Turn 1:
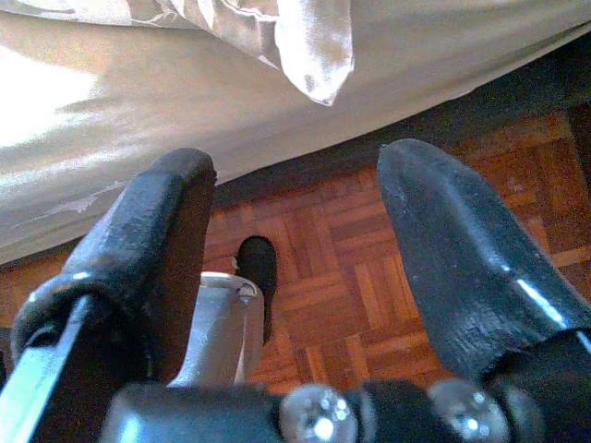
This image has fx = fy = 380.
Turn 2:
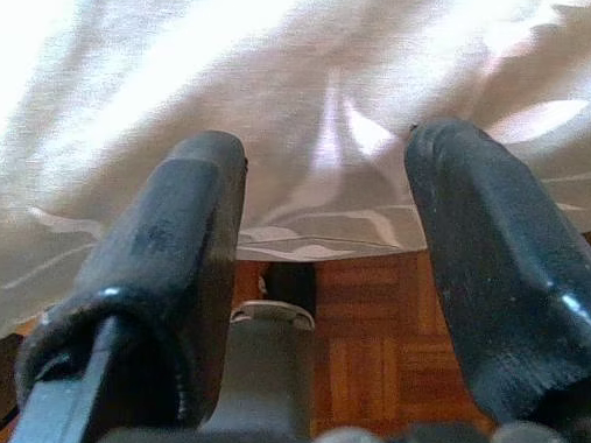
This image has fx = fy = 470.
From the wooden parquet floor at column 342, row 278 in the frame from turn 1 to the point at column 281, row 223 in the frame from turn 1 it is 6.1 inches.
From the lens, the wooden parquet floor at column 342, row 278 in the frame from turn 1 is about 27.8 inches away.
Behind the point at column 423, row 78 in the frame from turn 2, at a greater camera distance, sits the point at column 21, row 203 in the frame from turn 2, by 0.9 inches.
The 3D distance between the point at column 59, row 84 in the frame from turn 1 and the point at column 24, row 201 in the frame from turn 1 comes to 4.2 inches.
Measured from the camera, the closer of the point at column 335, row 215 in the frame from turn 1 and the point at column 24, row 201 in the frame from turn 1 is the point at column 24, row 201 in the frame from turn 1.
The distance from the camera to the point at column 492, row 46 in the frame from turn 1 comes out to 11.0 inches.
